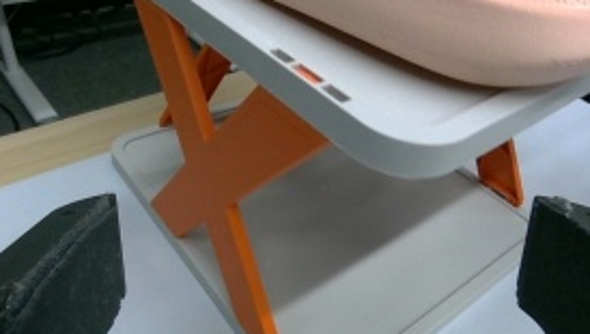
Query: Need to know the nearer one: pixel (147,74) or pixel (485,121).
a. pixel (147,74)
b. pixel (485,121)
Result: b.
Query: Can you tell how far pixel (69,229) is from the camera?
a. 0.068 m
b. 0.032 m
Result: a.
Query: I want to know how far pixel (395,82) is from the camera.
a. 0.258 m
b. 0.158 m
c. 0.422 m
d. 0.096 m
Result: b.
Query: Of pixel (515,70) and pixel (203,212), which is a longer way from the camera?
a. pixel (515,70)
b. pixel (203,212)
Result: b.
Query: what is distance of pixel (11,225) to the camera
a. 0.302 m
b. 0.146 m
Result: a.
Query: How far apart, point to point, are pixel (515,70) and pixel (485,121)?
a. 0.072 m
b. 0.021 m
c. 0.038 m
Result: b.
